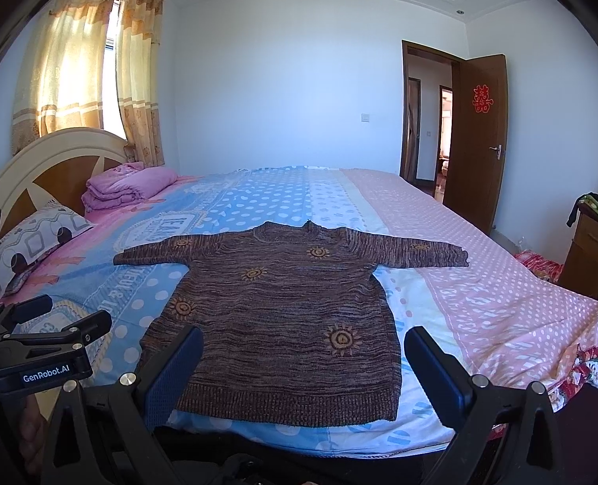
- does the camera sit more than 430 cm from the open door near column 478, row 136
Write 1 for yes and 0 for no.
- 0
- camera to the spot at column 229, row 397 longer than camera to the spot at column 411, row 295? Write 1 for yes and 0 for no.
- 0
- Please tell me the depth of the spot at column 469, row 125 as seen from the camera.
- Roughly 200.7 cm.
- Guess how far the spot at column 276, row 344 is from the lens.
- It's about 31.7 cm away.
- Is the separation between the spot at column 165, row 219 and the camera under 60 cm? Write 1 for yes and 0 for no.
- 0
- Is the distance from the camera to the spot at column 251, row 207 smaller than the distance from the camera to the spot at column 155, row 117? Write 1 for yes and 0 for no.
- 1
